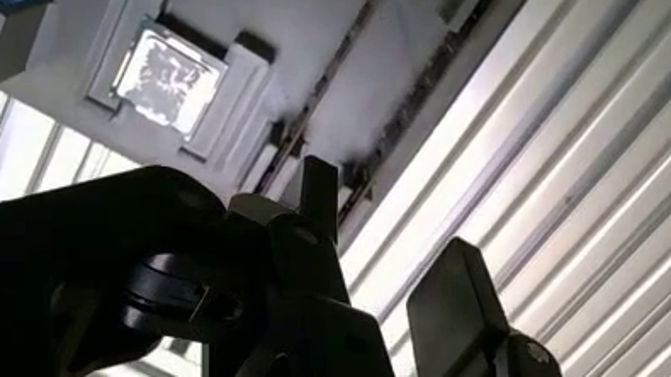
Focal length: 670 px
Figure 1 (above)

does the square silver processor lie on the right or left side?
Left
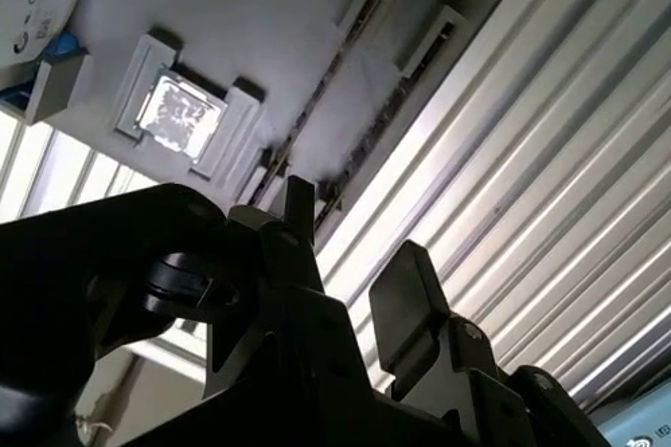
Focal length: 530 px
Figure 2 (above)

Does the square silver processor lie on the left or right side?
Left
